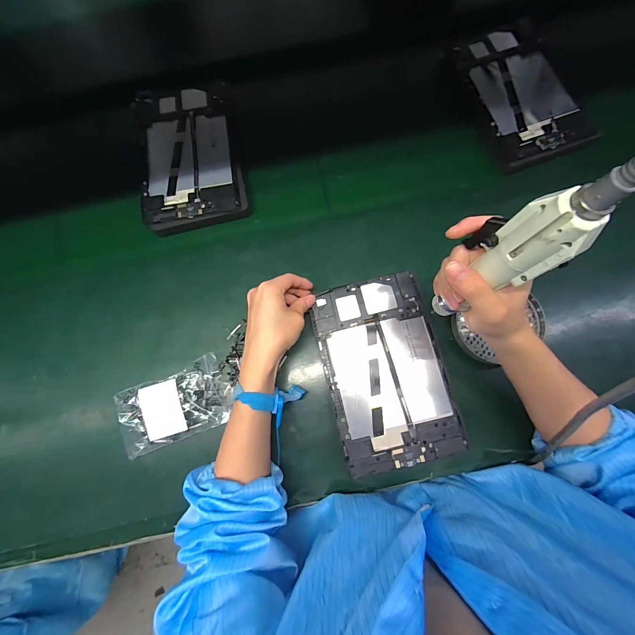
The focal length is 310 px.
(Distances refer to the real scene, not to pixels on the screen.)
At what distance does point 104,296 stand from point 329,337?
35.0 cm

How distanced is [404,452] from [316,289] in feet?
0.790

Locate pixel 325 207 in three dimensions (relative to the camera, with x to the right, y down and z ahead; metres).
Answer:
(0.013, -0.175, 0.491)

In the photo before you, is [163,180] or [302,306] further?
[163,180]

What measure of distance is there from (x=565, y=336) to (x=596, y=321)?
4.4 cm

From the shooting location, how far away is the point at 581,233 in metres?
0.178

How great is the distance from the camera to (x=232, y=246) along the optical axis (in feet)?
1.562

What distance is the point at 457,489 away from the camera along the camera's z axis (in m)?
0.363

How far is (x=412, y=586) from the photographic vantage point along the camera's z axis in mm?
206

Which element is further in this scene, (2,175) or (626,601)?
(2,175)

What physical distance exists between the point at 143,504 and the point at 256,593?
219mm

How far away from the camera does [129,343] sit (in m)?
0.457

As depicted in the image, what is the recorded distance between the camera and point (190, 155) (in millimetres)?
490

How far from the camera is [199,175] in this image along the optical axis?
479 mm

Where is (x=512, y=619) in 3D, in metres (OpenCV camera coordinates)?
(0.123, 0.190, 0.193)

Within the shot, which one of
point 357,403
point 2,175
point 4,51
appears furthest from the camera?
point 2,175

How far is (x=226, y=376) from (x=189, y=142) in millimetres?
378

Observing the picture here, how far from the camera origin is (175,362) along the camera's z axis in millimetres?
446

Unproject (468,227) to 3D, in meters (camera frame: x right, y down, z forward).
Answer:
(0.122, -0.073, 0.249)

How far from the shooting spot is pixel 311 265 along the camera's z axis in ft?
1.514

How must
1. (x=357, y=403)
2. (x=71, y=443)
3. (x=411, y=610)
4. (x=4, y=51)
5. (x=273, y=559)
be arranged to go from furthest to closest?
(x=4, y=51) → (x=71, y=443) → (x=357, y=403) → (x=273, y=559) → (x=411, y=610)

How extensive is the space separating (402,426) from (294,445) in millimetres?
144
